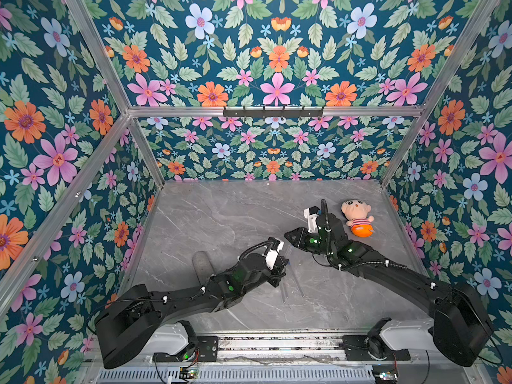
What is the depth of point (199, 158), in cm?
115.3
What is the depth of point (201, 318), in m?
0.817
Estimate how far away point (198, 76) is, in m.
0.856
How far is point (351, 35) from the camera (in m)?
0.757
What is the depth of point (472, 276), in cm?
76.8
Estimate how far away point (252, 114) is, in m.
0.946
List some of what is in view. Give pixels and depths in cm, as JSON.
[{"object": "plush doll orange pants", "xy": [360, 230], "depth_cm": 97.5}, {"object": "grey oval stone", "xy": [202, 264], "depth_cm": 91.0}, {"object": "metal hook rail", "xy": [227, 114], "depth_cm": 93.7}]
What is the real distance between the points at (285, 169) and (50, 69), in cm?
93.0
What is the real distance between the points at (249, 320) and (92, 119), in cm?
86.7
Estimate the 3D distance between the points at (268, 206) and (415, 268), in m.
0.668
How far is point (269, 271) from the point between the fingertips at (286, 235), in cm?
16.2
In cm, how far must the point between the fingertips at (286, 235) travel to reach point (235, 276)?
25.6
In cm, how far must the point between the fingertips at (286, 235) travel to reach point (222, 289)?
30.7
